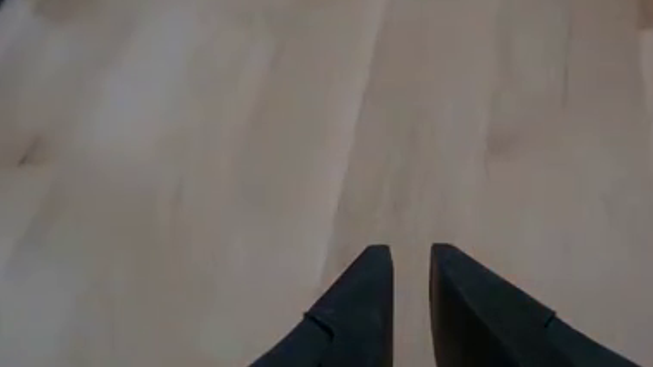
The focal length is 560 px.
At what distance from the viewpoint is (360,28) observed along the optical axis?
0.692ft

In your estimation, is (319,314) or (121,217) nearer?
(319,314)

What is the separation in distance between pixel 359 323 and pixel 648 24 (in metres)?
0.148

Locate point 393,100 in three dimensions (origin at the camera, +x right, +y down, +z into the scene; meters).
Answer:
(0.023, -0.028, 0.186)

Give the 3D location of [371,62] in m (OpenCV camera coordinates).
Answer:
(0.016, -0.043, 0.200)

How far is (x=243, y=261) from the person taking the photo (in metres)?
0.175

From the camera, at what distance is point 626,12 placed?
170 mm

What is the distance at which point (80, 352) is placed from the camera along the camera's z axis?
179 mm

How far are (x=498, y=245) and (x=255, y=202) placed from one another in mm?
79

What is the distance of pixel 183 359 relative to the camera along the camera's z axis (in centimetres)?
16.4

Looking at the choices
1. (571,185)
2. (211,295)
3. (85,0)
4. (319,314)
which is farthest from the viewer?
(85,0)

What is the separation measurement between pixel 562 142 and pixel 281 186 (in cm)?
8.8

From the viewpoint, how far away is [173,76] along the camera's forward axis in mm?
237

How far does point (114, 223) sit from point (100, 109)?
6.4 centimetres

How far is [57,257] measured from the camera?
205 mm

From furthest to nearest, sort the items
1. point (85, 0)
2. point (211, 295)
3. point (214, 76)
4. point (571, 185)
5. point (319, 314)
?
point (85, 0)
point (214, 76)
point (211, 295)
point (571, 185)
point (319, 314)

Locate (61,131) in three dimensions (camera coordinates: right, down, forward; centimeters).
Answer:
(-11.3, -2.2, 24.5)

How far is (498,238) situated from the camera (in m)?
0.148

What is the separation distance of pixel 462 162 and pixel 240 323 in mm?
80

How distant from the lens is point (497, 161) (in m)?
0.160

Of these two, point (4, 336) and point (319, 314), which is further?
point (4, 336)

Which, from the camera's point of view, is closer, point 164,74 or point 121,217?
point 121,217

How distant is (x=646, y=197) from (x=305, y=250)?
0.310ft
